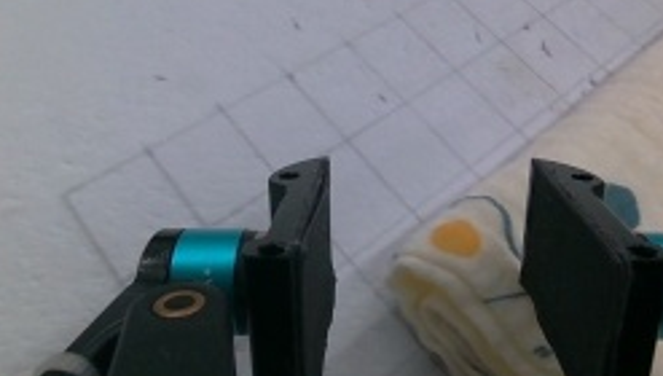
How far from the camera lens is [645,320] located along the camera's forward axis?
6.7 centimetres

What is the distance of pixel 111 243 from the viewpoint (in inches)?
4.83

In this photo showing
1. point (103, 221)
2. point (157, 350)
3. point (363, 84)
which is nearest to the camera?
point (157, 350)

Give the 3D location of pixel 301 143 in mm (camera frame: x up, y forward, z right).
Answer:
(11, 140, -7)

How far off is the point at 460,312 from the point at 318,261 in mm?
40

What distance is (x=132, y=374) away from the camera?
59 millimetres

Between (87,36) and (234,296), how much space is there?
9.9 cm

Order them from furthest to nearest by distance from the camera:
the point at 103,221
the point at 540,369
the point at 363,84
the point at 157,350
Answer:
the point at 363,84 > the point at 103,221 > the point at 540,369 > the point at 157,350

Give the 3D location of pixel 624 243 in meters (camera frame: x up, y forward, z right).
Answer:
(-0.007, 0.070, 0.036)

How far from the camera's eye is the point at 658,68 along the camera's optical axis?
14.7 centimetres

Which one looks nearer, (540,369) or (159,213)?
(540,369)

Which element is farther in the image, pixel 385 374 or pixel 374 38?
pixel 374 38

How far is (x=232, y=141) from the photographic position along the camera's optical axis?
138mm

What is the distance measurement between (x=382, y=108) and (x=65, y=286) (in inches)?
3.22

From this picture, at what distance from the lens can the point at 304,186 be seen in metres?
0.089

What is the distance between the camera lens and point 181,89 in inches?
5.66

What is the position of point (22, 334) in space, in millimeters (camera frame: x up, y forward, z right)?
(-27, 112, -57)

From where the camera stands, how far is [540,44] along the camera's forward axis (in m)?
0.167

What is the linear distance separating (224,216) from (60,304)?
35 mm

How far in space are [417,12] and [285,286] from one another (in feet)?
0.388

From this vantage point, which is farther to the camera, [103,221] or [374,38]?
[374,38]

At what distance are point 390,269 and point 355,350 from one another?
18 mm

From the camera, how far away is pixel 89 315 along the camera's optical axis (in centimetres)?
11.5
